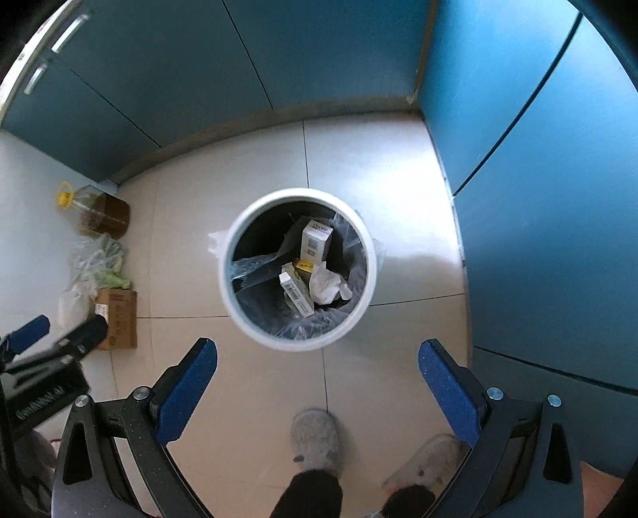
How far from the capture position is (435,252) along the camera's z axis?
1.832 feet

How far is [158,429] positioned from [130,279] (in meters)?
0.88

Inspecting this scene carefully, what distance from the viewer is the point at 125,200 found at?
0.74 meters

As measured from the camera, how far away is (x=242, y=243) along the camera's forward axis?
0.38 meters

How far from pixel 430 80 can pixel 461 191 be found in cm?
29.8

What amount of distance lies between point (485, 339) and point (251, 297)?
455 millimetres

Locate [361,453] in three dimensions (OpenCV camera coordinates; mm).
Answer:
(121, 498, 526)

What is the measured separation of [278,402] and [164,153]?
2.909 feet

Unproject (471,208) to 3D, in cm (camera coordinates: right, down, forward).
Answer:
(31.1, -12.3, 41.6)

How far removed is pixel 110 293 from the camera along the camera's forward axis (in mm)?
572

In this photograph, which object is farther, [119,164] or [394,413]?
[119,164]

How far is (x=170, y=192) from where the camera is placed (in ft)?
2.29

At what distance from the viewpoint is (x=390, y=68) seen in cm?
43.7

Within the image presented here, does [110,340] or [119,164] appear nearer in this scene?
[110,340]

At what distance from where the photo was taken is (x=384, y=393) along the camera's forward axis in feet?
1.77

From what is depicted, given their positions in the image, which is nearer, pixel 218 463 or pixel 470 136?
pixel 470 136

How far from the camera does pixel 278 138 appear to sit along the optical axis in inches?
25.86

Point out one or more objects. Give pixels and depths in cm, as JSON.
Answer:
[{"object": "tiled floor", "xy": [383, 167], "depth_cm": 60.0}, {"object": "crumpled tissue", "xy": [325, 287], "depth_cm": 46.4}, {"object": "white bin", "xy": [296, 345], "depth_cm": 34.9}]
